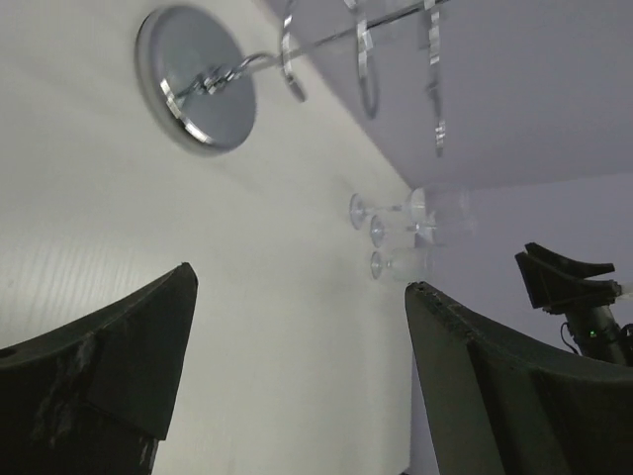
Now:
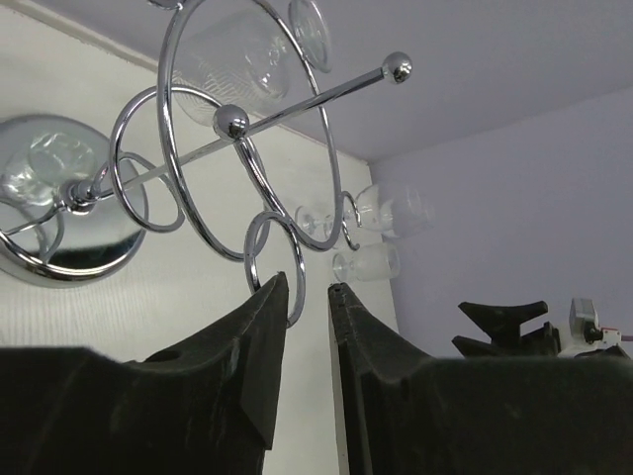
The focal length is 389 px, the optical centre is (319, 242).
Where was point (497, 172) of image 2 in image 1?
[537, 221]
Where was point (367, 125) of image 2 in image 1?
[427, 145]
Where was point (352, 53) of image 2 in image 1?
[438, 60]
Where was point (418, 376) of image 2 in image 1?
on the gripper
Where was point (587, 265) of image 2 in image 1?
hidden
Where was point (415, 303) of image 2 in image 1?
hidden
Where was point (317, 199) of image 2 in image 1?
[370, 197]
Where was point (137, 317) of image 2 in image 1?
[224, 202]
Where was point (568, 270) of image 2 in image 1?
hidden
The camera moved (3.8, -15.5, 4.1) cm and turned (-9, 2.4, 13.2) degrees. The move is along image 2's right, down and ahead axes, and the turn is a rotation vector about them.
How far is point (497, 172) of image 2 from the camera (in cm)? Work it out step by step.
Match in image 1: (537, 221)
Lens distortion: small
Without the rotation = (537, 221) rotated by (9, -2.4, -13.2) degrees = (505, 112)
Parallax in y = 112 - 172 = -60 px
Pixels from centre = 112 - 242 = -130 px
Depth = (focal length * move down - pixels from centre * move ahead) / parallax = (389 * (-15.5) - (-130) * 4.1) / (-60) = (-6029.5 - (-533)) / (-60) = -5496.5 / (-60) = 91.6 cm
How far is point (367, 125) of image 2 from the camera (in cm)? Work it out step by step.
Match in image 1: (427, 145)
Lens distortion: small
Without the rotation = (427, 145) rotated by (9, -2.4, -13.2) degrees = (382, 57)
Parallax in y = 57 - 125 = -68 px
Pixels from centre = 57 - 242 = -185 px
Depth = (focal length * move down - pixels from centre * move ahead) / parallax = (389 * (-15.5) - (-185) * 4.1) / (-68) = (-6029.5 - (-758.5)) / (-68) = -5271 / (-68) = 77.5 cm
